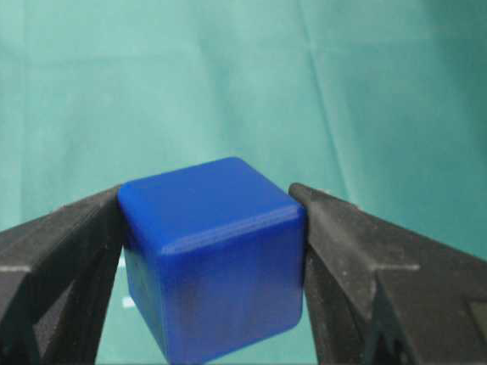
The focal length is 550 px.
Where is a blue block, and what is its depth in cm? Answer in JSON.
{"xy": [214, 252], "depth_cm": 11.8}
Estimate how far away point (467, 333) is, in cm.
7.7
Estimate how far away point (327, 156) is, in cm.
41.8
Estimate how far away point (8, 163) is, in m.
0.389
